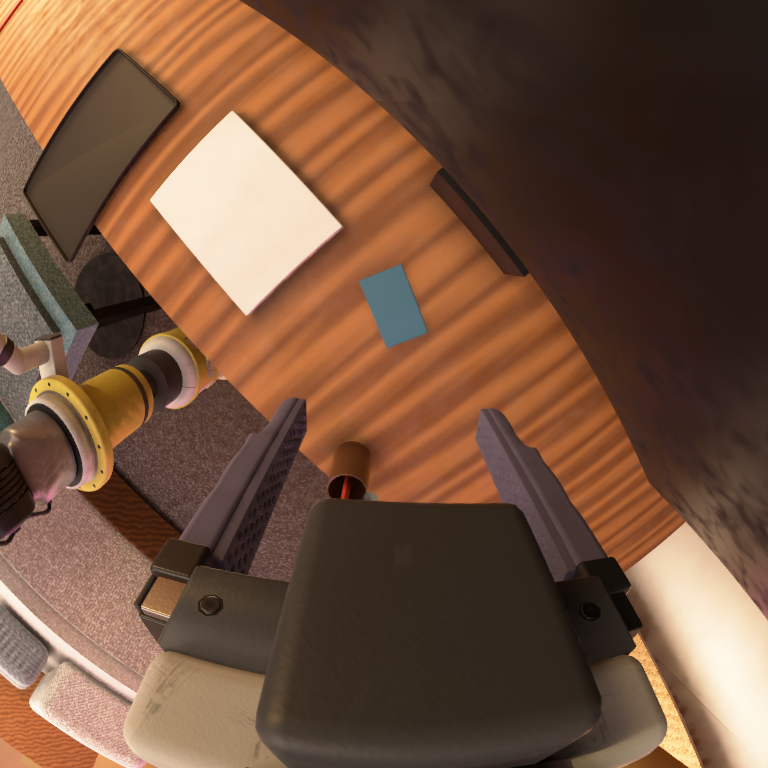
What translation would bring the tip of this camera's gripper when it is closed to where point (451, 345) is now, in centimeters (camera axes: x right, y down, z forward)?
(8.0, -6.5, 27.5)

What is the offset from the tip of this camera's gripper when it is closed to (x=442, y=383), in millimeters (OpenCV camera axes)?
(71, -17, 291)

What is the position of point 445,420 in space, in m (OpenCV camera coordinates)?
(0.082, 0.049, 0.476)

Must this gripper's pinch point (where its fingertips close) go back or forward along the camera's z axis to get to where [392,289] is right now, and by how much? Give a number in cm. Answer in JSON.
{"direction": "forward", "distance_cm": 25.0}

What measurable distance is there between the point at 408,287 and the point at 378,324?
0.058 m

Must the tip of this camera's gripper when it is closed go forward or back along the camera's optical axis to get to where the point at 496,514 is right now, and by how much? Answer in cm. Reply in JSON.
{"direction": "back", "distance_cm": 12.2}

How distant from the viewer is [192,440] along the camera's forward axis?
1.347 metres

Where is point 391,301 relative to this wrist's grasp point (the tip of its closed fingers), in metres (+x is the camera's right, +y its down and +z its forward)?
(0.005, -0.115, 0.255)

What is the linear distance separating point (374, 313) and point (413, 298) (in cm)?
5.0

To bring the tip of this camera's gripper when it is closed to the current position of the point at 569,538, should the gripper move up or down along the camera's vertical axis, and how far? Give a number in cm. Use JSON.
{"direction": "down", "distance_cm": 2.4}

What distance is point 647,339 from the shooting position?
167 mm

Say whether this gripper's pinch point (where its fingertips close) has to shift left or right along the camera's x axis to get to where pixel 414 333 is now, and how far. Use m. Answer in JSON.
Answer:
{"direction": "right", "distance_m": 0.033}

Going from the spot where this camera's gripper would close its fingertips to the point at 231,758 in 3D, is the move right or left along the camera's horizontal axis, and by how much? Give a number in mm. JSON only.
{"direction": "left", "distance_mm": 23}

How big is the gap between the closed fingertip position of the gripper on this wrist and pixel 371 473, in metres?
0.356

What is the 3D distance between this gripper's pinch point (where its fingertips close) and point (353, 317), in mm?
285

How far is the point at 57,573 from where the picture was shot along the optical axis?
82.8 cm

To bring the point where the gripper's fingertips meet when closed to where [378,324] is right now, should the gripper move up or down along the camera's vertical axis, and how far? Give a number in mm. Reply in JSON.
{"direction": "up", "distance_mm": 89}

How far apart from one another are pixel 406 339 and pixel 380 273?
8.6 centimetres

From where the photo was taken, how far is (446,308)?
0.427 metres

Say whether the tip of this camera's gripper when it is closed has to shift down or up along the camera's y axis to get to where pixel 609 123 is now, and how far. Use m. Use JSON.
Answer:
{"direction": "up", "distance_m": 0.102}
